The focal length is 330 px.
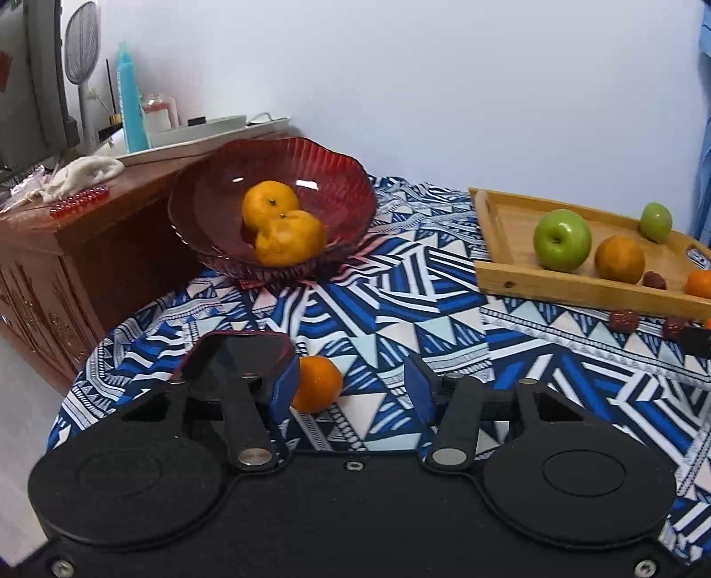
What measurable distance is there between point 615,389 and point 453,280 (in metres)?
0.165

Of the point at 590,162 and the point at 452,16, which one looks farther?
the point at 590,162

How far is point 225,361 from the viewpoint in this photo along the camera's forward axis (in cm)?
20.5

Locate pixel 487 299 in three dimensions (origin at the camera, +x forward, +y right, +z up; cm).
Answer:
(25.3, 10.8, -1.5)

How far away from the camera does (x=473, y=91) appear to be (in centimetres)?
51.4

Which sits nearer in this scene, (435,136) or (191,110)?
(435,136)

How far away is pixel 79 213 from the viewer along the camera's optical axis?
0.216 metres

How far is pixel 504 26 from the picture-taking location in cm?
42.6

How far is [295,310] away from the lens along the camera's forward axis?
263 mm

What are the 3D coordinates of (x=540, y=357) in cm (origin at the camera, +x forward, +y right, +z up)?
(19.4, 12.5, -5.2)

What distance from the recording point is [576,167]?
52.0 cm

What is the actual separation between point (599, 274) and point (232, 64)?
0.761 meters

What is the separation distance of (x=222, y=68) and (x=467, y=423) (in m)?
0.797

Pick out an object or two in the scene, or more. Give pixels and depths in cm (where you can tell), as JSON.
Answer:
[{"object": "small mandarin", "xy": [315, 383], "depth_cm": 16.1}, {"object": "red glass bowl", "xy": [208, 209]}, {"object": "blue-and-white cloth", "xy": [400, 289], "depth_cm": 27.7}, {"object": "brown cabinet", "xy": [67, 266]}]

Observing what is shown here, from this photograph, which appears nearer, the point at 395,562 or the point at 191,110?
the point at 395,562

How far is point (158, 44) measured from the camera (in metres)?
0.573

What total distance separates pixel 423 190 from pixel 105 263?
0.479 meters

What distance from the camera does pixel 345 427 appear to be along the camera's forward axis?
0.553 ft
